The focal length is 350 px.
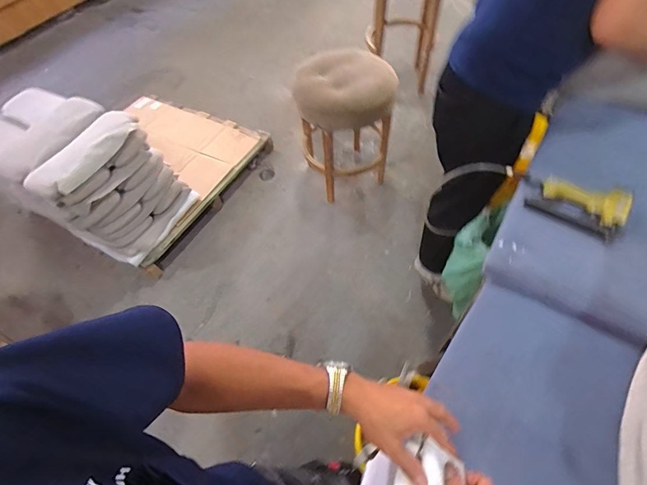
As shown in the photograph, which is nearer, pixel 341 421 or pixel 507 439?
pixel 507 439

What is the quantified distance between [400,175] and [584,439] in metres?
1.560

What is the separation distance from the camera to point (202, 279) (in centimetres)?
181.9

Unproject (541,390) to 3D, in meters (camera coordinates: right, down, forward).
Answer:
(0.396, 0.268, 0.640)

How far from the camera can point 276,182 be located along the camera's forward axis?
207.9 cm

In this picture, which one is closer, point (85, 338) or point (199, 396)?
point (85, 338)

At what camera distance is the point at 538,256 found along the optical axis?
0.789 m

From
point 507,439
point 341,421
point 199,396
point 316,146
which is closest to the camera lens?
point 199,396

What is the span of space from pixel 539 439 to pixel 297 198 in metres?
1.632

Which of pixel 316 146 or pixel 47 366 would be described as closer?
pixel 47 366

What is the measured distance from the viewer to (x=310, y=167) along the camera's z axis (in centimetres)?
209.8

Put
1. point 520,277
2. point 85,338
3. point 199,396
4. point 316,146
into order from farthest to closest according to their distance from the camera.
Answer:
1. point 316,146
2. point 520,277
3. point 199,396
4. point 85,338

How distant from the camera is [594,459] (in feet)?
1.921

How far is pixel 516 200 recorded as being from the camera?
0.854 metres

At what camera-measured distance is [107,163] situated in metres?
1.385

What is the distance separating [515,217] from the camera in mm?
841

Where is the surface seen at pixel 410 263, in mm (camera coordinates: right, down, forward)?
(411, 100, 1668)

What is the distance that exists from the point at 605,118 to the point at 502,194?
35.3 centimetres

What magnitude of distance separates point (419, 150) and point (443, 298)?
40.10 inches

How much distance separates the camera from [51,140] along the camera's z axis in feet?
4.817

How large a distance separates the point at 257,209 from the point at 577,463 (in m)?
1.702

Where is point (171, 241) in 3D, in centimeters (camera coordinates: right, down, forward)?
(-76.4, -0.5, 177.9)

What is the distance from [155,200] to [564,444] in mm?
1681
